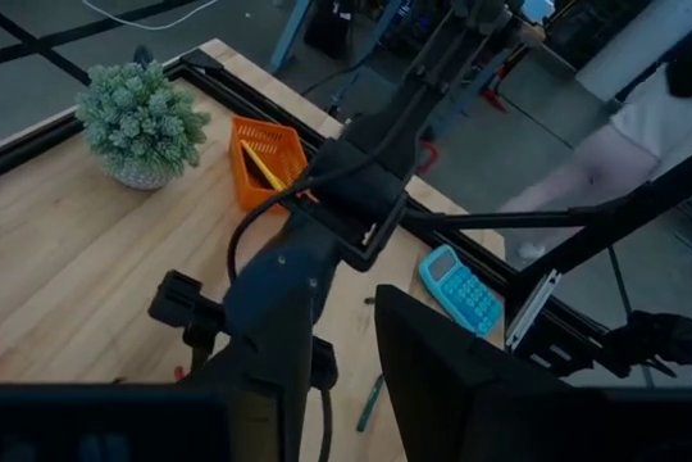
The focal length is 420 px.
Edge to edge, the small green potted plant spans 0.15m.
The estimated depth of the small green potted plant from the camera is 0.46m.
